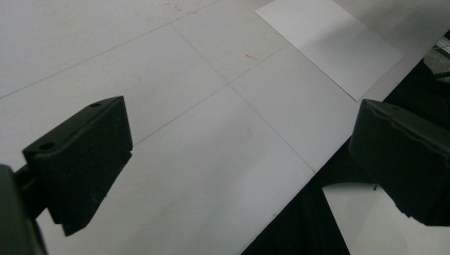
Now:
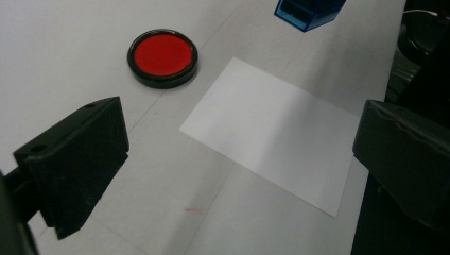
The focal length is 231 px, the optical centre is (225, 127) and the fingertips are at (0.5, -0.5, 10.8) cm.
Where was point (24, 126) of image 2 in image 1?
out of view
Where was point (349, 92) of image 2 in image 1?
[397, 35]
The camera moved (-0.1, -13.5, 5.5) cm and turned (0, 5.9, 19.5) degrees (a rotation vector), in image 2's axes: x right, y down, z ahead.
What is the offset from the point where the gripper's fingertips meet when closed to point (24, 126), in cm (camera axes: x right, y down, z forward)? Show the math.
Same point in image 1: out of view, so can't triangulate
Depth by eye ≈ 19.3 cm
Right of the camera = (x - centre x) · depth / focal length = (24 - 225) · 19.3 / 231 = -16.8 cm
Down from the camera = (y - centre y) · depth / focal length = (126 - 127) · 19.3 / 231 = -0.1 cm
Offset = (right, down, depth) - fingertips = (-16.8, -0.1, 19.3) - (0.5, -0.5, 10.8) = (-17.3, 0.4, 8.5) cm
Between the fingers? no
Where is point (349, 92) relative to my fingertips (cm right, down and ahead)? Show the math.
Same point in image 1: (397, 35)
Lens distortion: small
Without the rotation = (397, 35) rotated by (0, -5.9, -19.5) degrees = (326, -5)
Parallax in y = -5 - 92 = -97 px
Pixels from centre = -5 - 127 = -132 px
Depth = (focal length · move down - pixels from centre · move ahead) / parallax = (231 · (-13.5) - (-132) · 5.5) / (-97) = (-3118.5 - (-726)) / (-97) = -2392.5 / (-97) = 24.7 cm
Right of the camera ≈ 13.5 cm
Down from the camera ≈ -3.7 cm
Offset = (right, down, depth) - fingertips = (13.5, -3.7, 24.7) - (0.5, -0.5, 10.8) = (13.0, -3.2, 13.9) cm
Between the fingers? no
